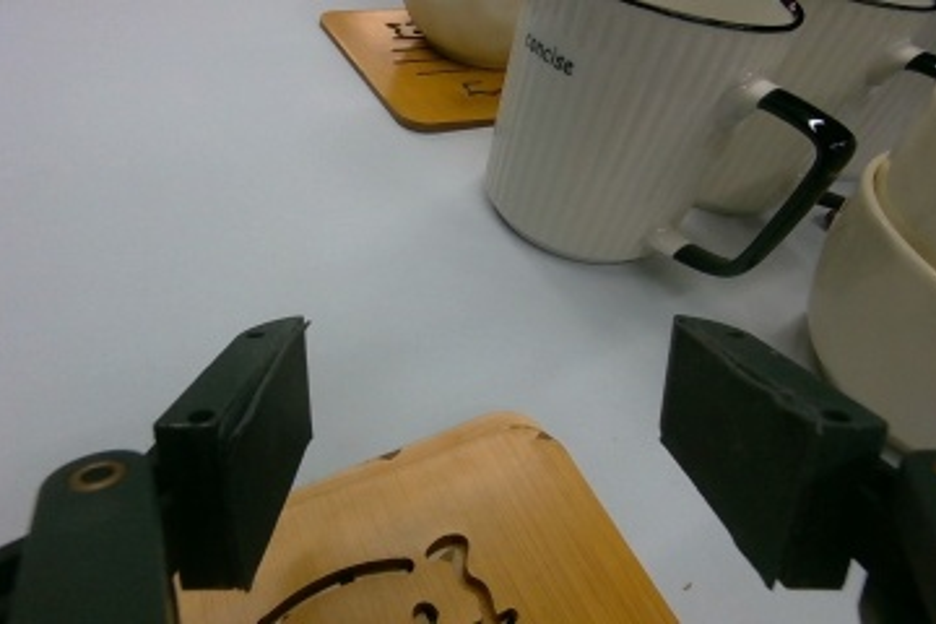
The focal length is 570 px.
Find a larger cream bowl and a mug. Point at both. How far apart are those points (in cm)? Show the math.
Larger cream bowl: pixel (898, 331), depth ≈ 15.7 cm
Mug: pixel (635, 84), depth ≈ 17.1 cm
Difference in the image plane ≈ 10.2 cm
Depth difference = 17.1 − 15.7 = 1.4 cm
Straight-line distance = √(difference in the image plane² + depth difference²) = √(10.2² + 1.4²) = 10.3 cm
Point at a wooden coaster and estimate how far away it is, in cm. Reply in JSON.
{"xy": [440, 94], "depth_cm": 29.8}
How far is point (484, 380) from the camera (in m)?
0.181
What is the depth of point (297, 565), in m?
0.126
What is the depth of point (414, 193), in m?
0.243
